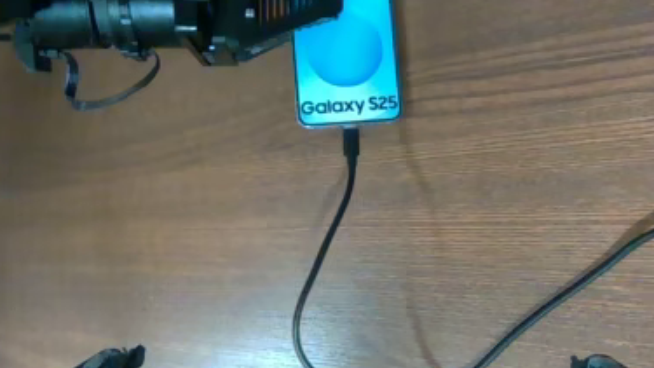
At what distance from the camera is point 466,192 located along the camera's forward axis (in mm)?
353

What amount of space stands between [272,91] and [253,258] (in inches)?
5.48

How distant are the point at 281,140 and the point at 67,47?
0.168 meters

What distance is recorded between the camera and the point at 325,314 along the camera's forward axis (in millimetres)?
423

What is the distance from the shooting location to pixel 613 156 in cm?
29.9

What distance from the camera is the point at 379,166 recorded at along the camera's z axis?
1.299 feet

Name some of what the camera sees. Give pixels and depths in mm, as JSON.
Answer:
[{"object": "charger", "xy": [351, 149], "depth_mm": 403}]

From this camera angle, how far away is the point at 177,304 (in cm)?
53.9

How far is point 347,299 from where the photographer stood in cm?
41.0

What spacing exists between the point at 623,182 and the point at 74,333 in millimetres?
602

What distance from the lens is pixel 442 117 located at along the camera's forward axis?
366 millimetres

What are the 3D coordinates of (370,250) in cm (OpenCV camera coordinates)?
(3.1, 4.6, 39.8)

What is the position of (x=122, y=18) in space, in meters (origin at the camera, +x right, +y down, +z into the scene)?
(-0.125, -0.102, 0.350)

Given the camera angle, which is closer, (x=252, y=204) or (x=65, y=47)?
(x=65, y=47)

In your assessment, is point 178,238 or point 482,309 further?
point 178,238

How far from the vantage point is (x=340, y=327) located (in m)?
0.414

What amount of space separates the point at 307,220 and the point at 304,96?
0.102 meters

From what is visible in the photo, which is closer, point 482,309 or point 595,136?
point 595,136
